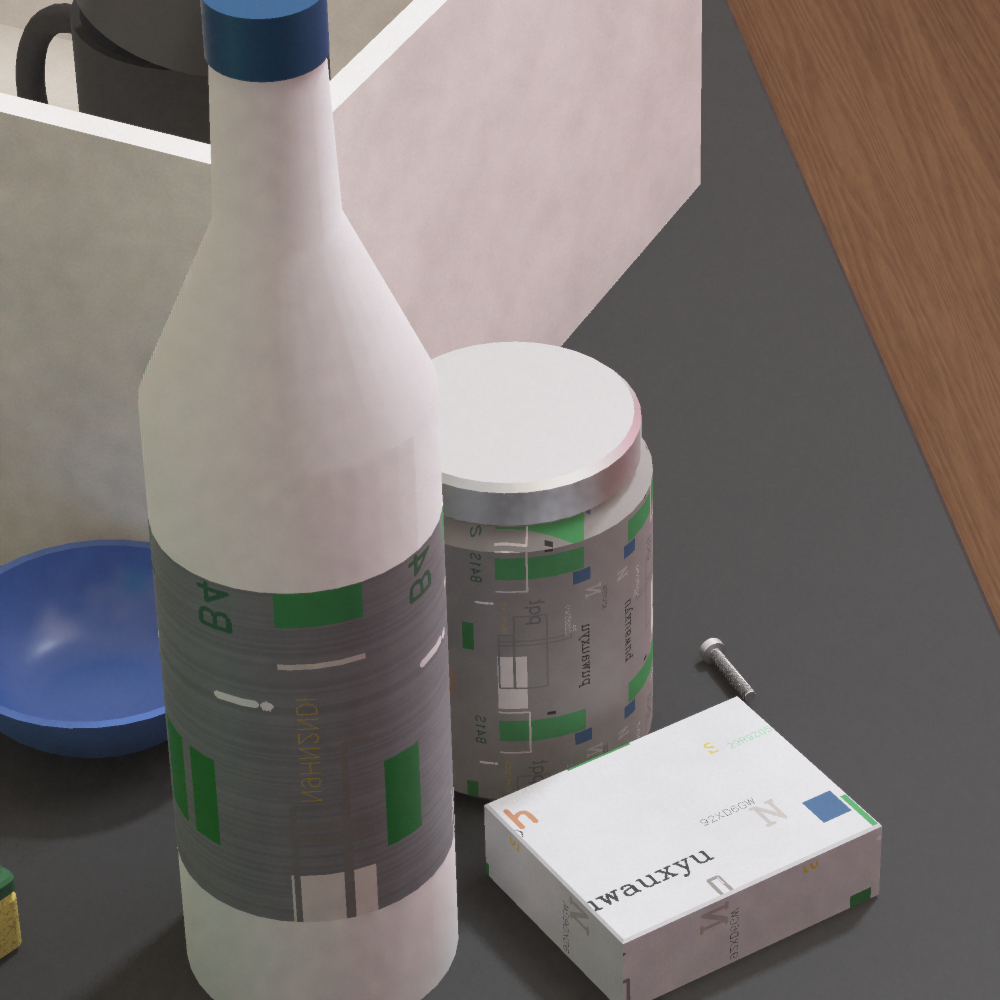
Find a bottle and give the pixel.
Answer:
[298,561]

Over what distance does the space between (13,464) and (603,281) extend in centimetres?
24.2

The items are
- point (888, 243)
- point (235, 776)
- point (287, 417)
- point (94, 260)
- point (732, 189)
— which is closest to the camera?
point (287, 417)

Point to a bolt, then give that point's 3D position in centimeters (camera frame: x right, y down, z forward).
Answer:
(718, 657), at (6.6, 4.8, 123.1)

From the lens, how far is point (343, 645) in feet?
3.394

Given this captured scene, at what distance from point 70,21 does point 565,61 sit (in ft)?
0.534

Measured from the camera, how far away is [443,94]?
1.240 m

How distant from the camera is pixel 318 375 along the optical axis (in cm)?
99.7

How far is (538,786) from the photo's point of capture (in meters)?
1.150

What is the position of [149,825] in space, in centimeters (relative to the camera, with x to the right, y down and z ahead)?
(-10.1, 9.4, 118.2)

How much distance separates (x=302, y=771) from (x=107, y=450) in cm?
20.9

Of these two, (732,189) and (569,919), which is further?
(732,189)

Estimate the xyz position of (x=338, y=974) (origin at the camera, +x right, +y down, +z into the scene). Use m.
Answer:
(-0.043, 0.128, 1.099)

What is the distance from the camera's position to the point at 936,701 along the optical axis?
122.0cm

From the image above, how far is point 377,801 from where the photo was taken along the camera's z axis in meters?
1.069

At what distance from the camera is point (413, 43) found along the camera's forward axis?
1.212 metres

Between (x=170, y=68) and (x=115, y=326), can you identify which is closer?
(x=115, y=326)

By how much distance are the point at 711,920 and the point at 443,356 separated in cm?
18.1

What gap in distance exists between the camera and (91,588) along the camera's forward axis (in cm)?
124.6
